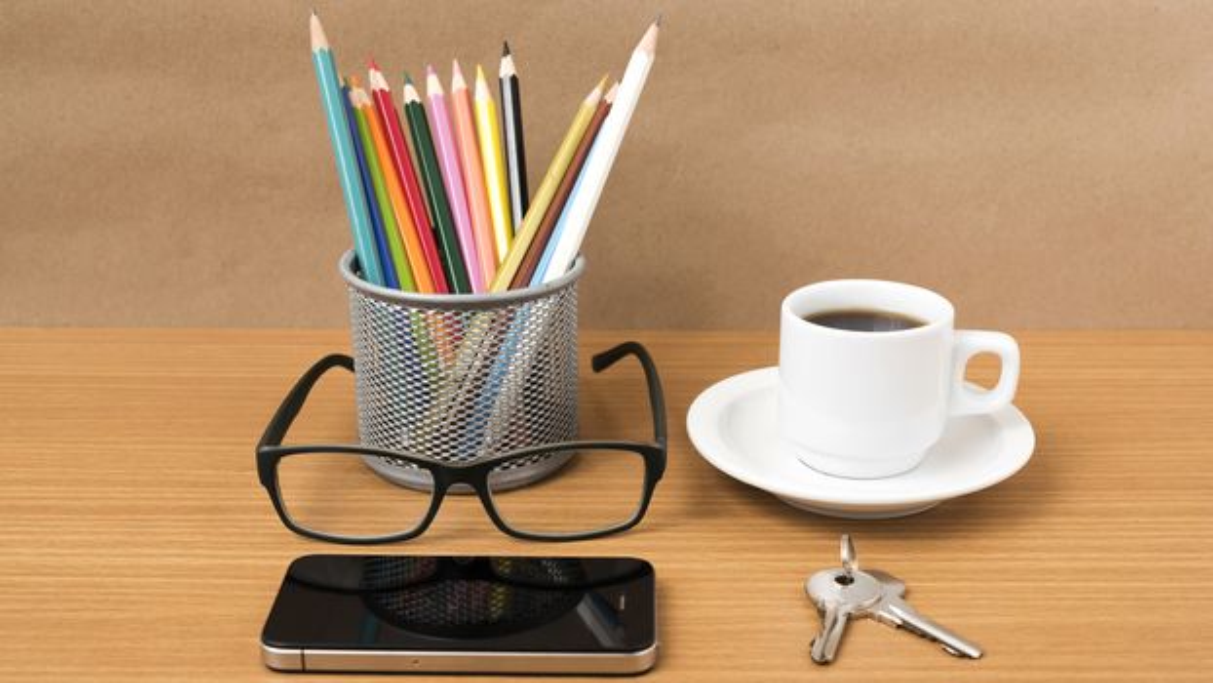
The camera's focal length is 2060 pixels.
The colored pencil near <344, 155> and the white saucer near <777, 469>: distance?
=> 7.4 in
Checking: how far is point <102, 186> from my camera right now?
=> 34.4 in
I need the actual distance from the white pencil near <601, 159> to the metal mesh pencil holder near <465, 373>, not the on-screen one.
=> 3.5 in
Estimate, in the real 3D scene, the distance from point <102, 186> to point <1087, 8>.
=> 16.4 in
